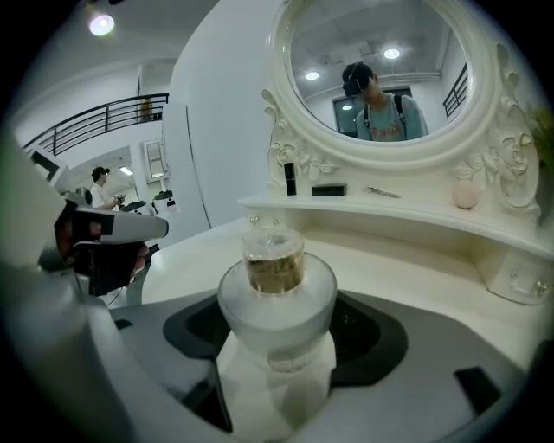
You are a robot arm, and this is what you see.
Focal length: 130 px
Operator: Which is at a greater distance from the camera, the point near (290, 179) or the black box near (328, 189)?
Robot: The point near (290, 179), by depth.
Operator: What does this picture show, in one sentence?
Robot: It shows a gripper around a frosted container on a white vanity table with a decorative mirror.
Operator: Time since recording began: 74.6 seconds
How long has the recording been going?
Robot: The recording has been going for 74.6 seconds.
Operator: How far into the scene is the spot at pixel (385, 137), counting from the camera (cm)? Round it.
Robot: Approximately 19 cm.
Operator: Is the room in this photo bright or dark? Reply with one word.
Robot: Bright
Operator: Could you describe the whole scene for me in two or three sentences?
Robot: A gripper is positioned around a frosted, rounded container with a clear top on a white vanity table. Behind it, a few small items sit on a shelf below an ornate white mirror, which reflects a person in a dark cap. On the left, another person can be seen farther back in the white room, below a dark railing.
